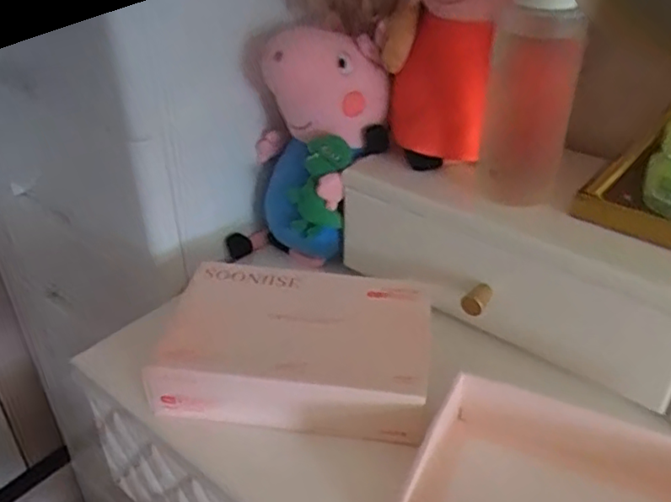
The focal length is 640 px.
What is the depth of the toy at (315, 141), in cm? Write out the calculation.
Opposite edges: (338, 31), (294, 259)
Actual size ≈ 21.6 cm
Size in the image = sqrt((338 - 294)^2 + (259 - 31)^2) = 232 px
Depth = focal length * actual size / size in the image = 640 * 21.6 / 232 = 59.6 cm
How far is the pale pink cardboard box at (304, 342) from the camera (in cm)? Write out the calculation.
Opposite edges: (158, 342), (429, 374)
Actual size ≈ 21.5 cm
Size in the image = sqrt((429 - 158)^2 + (374 - 342)^2) = 273 px
Depth = focal length * actual size / size in the image = 640 * 21.5 / 273 = 50.4 cm
